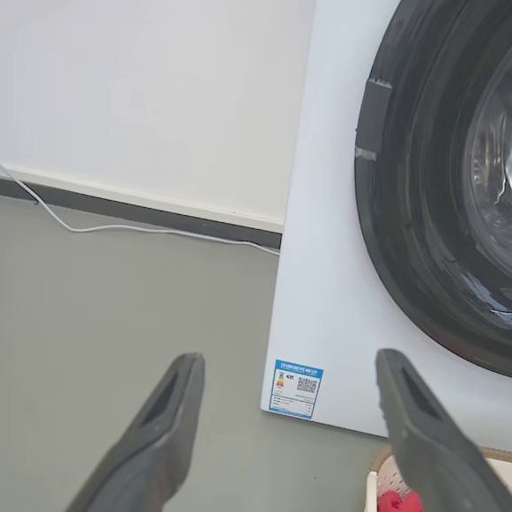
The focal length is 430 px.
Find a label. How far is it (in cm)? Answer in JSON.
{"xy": [295, 384], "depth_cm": 61.0}
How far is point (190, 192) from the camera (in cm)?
112.6
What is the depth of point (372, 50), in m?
0.355
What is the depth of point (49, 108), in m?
1.036
